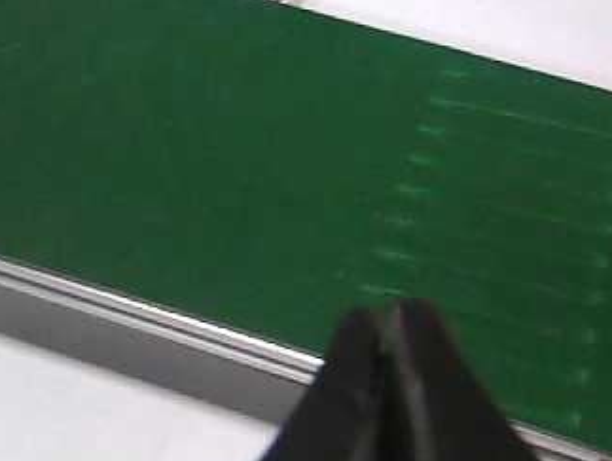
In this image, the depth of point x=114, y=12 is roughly 15 in.
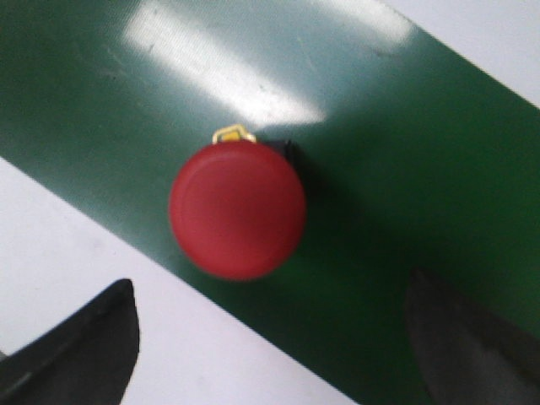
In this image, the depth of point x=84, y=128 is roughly 7 in.
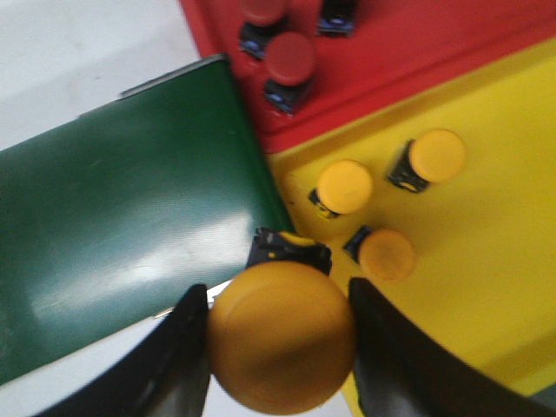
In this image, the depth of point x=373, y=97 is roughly 13 in.
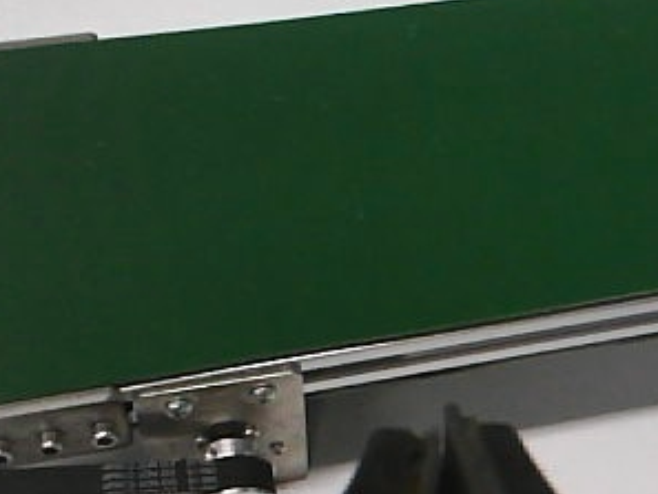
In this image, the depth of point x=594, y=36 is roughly 16 in.
